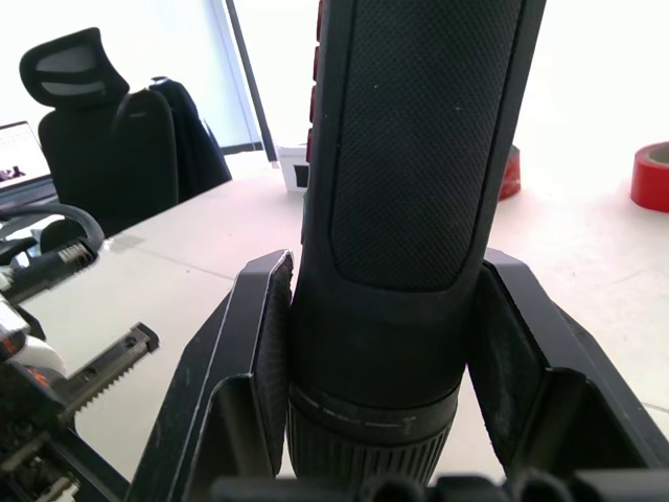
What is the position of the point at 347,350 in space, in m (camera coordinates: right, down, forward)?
(0.002, 0.019, 0.074)

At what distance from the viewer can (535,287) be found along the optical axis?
7.2 centimetres

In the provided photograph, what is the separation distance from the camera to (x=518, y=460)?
0.210 feet

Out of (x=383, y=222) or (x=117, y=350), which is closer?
(x=383, y=222)

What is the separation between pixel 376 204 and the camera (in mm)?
66

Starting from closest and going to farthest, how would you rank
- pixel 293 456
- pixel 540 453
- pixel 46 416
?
pixel 540 453 < pixel 293 456 < pixel 46 416

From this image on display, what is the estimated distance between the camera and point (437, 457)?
91mm

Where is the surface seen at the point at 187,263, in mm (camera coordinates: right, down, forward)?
(-189, 20, 513)

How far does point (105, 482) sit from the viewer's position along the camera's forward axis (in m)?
0.14

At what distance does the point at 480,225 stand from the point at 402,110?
0.02m

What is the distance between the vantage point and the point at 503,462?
0.07 m

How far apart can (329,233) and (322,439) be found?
1.66 inches

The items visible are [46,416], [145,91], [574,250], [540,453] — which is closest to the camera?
[540,453]

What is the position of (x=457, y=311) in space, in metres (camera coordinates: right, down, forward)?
(0.022, 0.011, 0.073)

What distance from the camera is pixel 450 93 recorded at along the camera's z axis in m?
0.06

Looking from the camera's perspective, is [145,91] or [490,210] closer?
[490,210]

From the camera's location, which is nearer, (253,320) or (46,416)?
(253,320)

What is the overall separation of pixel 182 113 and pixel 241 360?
1057mm

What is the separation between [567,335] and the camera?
0.205ft

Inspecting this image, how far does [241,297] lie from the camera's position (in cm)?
7.2

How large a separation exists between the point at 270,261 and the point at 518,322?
49 mm

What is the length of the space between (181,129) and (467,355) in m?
1.05
